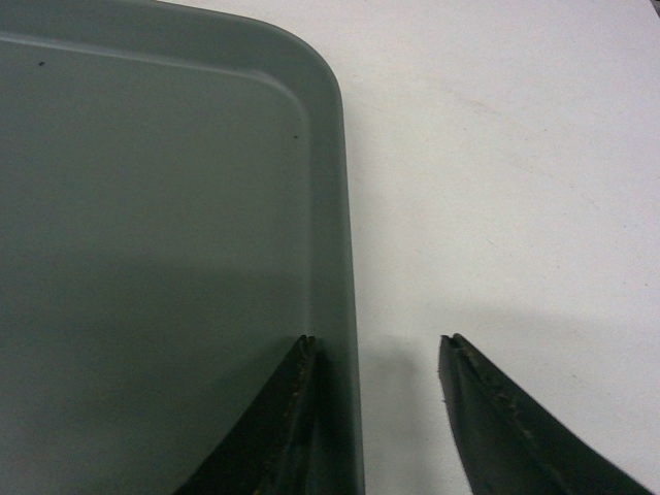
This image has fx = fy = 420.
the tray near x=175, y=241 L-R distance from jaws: 5 cm to the left
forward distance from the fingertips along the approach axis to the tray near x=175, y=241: 2 cm
